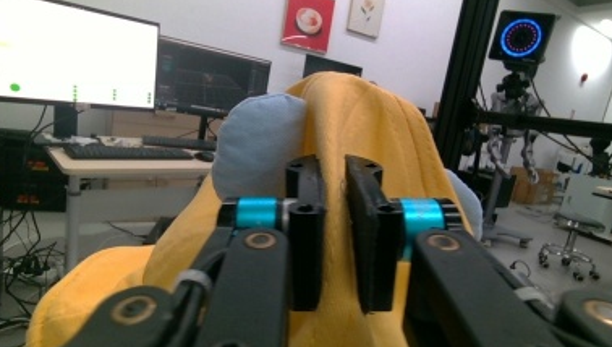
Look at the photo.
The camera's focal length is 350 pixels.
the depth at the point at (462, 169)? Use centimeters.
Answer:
The point at (462, 169) sits about 384.9 centimeters away.
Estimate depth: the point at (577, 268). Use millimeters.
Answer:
Depth: 2958 millimeters.
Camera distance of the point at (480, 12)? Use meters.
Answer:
1.110 meters.
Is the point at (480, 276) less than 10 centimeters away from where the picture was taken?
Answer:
Yes
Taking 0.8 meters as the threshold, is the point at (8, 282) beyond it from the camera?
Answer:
Yes
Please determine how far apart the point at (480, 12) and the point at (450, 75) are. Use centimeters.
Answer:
About 20.7 centimeters apart.
